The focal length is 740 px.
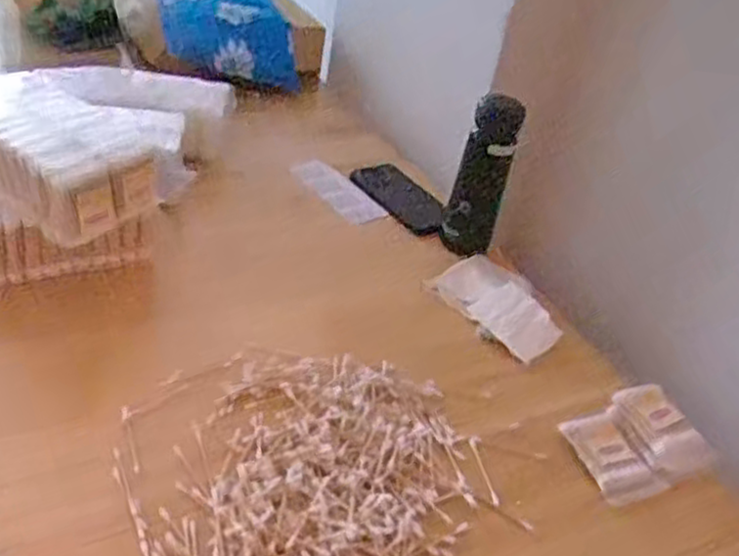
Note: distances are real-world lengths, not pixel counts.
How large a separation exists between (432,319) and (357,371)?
12.3 cm

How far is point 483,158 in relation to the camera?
809 mm

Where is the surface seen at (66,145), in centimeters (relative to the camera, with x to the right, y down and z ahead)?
(-27.5, -12.0, 67.6)

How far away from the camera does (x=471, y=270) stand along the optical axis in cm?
81.6

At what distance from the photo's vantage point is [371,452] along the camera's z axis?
0.610m

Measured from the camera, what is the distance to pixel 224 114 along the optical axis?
0.955 m

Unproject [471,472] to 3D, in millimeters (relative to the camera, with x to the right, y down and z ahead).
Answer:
(85, 162, 621)

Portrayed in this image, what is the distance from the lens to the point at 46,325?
2.302 feet

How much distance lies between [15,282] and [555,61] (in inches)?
24.18

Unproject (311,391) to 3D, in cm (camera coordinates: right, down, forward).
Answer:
(-5.2, 10.0, 66.1)

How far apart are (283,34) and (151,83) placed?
29.8 centimetres

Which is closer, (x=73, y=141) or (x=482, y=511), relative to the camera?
(x=482, y=511)

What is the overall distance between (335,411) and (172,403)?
13.9 cm

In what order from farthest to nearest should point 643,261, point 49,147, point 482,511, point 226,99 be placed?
point 226,99 → point 643,261 → point 49,147 → point 482,511

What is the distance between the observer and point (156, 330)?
735 millimetres

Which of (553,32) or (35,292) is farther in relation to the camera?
(553,32)

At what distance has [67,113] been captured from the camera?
0.720 meters

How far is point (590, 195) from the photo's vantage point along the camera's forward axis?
0.818m

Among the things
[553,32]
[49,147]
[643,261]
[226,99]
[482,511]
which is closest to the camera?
[482,511]

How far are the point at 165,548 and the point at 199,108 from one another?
581 mm

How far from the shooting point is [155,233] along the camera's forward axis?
79.7cm

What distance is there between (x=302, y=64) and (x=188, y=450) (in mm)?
736

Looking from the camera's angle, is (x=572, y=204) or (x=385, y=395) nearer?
(x=385, y=395)
